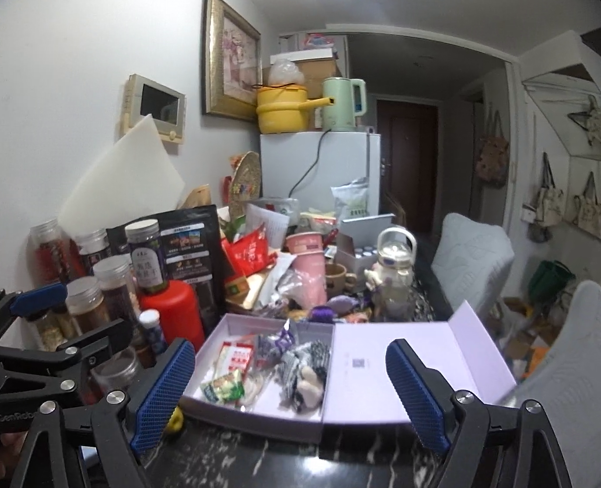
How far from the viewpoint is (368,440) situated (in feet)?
0.98

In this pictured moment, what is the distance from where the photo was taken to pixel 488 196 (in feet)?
6.44

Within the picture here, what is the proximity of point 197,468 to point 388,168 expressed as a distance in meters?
3.98

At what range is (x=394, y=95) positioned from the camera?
3321 millimetres

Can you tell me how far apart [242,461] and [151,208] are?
56.5 cm

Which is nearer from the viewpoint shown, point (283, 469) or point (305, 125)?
point (283, 469)

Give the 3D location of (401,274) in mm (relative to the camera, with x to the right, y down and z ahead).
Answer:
(226, 65, 572)

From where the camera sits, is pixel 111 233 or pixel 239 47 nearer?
pixel 111 233

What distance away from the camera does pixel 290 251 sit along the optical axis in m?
0.61

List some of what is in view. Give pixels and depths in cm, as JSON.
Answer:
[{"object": "box", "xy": [253, 420], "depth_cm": 30.1}]

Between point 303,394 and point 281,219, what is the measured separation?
0.44 meters

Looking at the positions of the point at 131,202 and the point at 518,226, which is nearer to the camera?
the point at 131,202

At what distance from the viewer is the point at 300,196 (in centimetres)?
114.9

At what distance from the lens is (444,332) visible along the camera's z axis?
419 mm

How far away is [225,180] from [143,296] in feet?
2.26

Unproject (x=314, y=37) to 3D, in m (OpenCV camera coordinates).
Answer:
(0.078, -0.997, 1.018)

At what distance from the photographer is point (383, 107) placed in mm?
3413

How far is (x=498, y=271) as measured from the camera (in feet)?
1.56
